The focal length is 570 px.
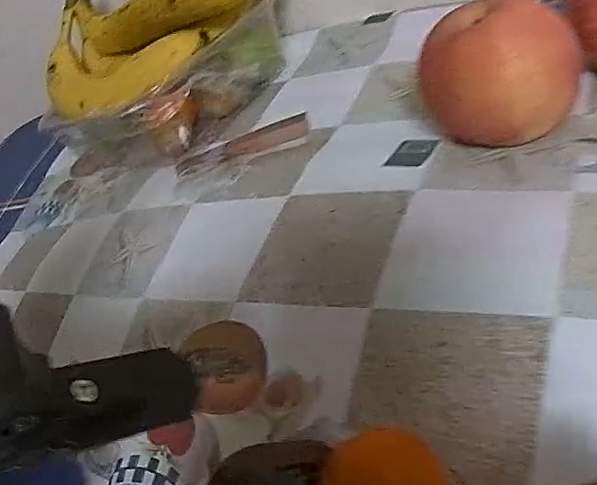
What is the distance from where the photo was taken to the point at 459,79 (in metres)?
0.214

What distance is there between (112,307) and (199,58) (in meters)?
0.151

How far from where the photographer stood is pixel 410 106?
292 millimetres

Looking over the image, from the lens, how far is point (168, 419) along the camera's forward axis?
127 mm

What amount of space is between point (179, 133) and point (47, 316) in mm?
139

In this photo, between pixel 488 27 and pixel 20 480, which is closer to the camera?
pixel 20 480

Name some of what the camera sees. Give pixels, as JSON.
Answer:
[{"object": "brown fruit", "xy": [255, 480]}]

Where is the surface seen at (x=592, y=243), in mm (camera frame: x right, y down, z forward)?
(101, -2, 177)

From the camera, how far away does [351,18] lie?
399mm

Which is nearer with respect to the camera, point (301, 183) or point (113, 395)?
point (113, 395)

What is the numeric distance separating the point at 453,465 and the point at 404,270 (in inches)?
3.08

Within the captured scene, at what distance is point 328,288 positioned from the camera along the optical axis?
22.1 cm

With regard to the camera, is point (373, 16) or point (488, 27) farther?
point (373, 16)

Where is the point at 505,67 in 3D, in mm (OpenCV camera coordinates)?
(76, -71, 203)

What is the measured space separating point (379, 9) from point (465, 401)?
12.19 inches

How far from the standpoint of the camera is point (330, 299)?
0.217 m

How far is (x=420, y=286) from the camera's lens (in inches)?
7.86

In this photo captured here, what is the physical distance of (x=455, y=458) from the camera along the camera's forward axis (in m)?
0.155
